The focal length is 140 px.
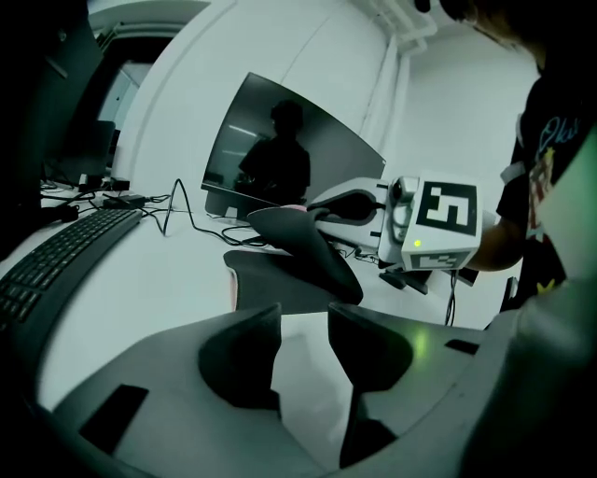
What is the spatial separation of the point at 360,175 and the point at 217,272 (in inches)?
21.94

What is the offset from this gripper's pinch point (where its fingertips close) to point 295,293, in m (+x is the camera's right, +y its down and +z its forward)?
(-0.018, 0.042, 0.120)

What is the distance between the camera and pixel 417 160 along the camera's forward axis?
2.333 ft

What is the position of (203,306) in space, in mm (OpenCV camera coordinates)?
(-117, 84, 140)

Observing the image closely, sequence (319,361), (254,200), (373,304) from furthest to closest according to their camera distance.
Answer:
(254,200) > (373,304) > (319,361)

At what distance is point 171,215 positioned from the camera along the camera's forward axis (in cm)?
32.9

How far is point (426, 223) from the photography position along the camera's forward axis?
3.86 inches

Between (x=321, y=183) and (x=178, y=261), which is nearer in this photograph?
(x=178, y=261)

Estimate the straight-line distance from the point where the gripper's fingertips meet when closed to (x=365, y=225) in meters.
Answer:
0.104

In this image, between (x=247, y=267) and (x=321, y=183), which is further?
(x=321, y=183)

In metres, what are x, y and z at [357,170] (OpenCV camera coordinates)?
(0.215, -0.256, 0.490)

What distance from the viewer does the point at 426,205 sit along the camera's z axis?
10.1cm

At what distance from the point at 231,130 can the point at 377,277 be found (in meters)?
0.651

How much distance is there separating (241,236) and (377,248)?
35.0cm

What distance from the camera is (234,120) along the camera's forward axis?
0.287 m

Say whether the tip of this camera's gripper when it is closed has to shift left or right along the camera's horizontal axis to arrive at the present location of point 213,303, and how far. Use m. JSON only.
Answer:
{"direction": "left", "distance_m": 0.119}

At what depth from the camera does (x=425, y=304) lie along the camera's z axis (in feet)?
1.180

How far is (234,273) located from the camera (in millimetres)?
217

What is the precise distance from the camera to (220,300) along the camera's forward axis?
0.162 metres

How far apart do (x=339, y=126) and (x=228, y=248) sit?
20.02 inches

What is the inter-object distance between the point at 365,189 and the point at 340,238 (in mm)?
74

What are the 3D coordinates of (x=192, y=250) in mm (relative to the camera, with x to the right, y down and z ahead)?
(-210, 26, 234)

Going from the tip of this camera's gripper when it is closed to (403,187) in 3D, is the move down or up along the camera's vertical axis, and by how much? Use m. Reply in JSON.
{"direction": "up", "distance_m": 0.103}

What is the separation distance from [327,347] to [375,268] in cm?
52.3

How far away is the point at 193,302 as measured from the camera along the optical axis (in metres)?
0.139

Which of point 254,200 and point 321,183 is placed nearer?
point 254,200

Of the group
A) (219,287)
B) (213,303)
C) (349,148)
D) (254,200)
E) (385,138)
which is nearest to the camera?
(213,303)
